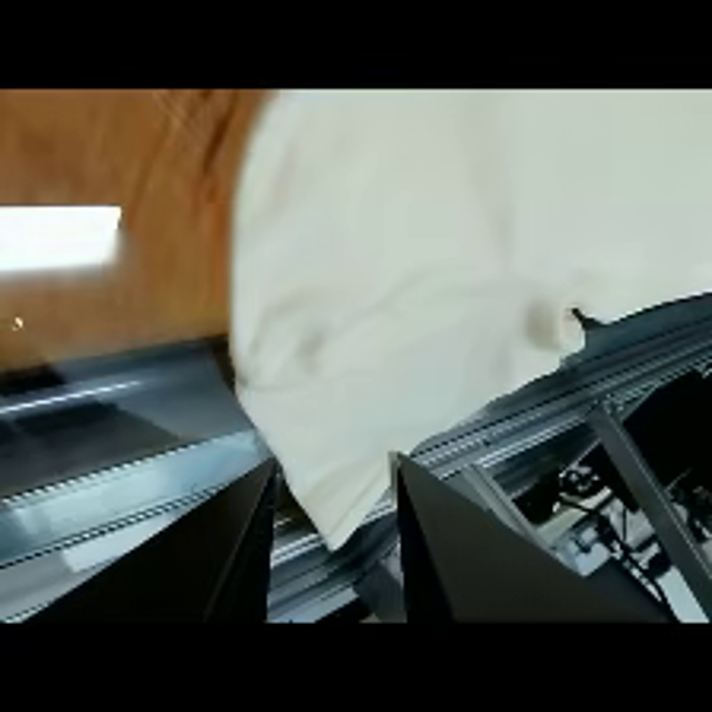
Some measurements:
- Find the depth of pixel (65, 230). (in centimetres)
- 19.7 centimetres
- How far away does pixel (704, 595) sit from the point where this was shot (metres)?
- 0.504 metres
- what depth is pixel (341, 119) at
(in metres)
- 0.222 metres
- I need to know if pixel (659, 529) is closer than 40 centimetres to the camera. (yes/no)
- no
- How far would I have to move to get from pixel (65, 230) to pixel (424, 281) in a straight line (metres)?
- 0.150 metres
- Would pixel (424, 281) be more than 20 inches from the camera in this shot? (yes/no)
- no
